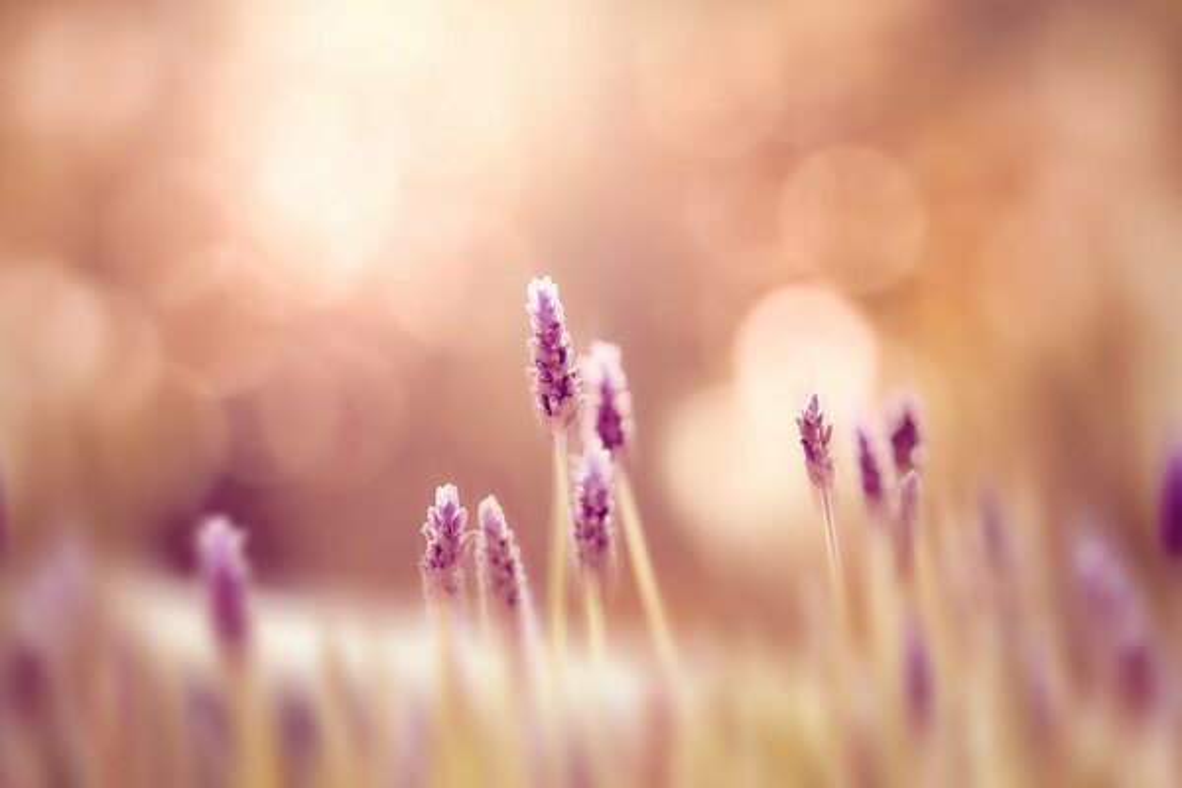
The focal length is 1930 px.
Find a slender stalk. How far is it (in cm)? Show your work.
Position in the image: (558, 554)
Endpoints: (556, 678), (560, 432)
Size in the image = √((560 − 556)² + (678 − 432)²) = 246 px
Real size ≈ 5.7 cm
Depth = focal length × real size / size in the image = 1930 × 5.7 / 246 = 44.7 cm
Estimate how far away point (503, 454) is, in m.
0.600
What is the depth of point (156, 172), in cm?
63.4
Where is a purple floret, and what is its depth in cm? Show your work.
Position in the image: (552, 359)
Endpoints: (542, 278), (562, 432)
Size in the image = √((562 − 542)² + (432 − 278)²) = 155 px
Real size ≈ 3.5 cm
Depth = focal length × real size / size in the image = 1930 × 3.5 / 155 = 43.6 cm
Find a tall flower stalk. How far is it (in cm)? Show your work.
Position in the image: (558, 422)
Endpoints: (546, 276), (558, 666)
Size in the image = √((558 − 546)² + (666 − 276)²) = 390 px
Real size ≈ 8.7 cm
Depth = focal length × real size / size in the image = 1930 × 8.7 / 390 = 43.1 cm
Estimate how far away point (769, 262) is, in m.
0.640
